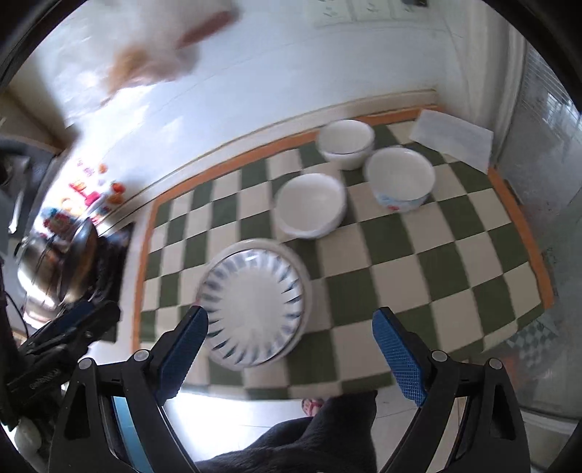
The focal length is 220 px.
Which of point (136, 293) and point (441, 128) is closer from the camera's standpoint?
point (441, 128)

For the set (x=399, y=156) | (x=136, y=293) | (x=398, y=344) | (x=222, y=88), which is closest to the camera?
(x=398, y=344)

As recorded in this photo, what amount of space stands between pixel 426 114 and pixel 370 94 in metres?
0.141

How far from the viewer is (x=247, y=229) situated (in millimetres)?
421

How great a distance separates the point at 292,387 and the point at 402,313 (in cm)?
18.5

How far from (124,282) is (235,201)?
1.317ft

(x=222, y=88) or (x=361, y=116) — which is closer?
(x=222, y=88)

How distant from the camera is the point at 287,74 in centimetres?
37.2

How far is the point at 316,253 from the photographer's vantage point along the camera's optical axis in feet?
1.154

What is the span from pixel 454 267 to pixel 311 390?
27.1 cm

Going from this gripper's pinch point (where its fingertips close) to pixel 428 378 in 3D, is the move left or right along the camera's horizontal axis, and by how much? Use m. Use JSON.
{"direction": "right", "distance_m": 0.048}

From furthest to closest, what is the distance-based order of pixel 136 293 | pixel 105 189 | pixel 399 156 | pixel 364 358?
pixel 105 189, pixel 136 293, pixel 399 156, pixel 364 358

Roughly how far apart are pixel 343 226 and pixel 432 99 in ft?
1.506

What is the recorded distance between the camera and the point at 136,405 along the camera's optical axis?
0.140 ft

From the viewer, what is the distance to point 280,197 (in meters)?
0.360

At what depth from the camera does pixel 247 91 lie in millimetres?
397

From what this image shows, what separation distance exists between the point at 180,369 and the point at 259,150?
1.746 feet

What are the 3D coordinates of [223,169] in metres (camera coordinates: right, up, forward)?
(-0.169, 0.197, 0.535)

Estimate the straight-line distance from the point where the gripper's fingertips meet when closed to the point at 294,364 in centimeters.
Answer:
20.7

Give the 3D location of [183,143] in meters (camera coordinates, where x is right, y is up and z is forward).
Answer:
(-0.272, 0.264, 0.487)

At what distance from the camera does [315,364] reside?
28.1 centimetres

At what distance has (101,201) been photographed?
0.573 m

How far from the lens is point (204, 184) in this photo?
0.537 metres

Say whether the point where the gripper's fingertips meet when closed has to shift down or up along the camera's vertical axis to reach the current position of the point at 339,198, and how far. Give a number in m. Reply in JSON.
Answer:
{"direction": "up", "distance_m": 0.109}

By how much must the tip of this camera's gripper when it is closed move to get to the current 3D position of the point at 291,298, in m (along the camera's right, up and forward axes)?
(0.001, -0.035, 0.175)

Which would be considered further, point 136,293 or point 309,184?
point 136,293

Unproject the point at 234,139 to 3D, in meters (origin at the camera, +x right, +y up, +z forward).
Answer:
(-0.139, 0.272, 0.511)
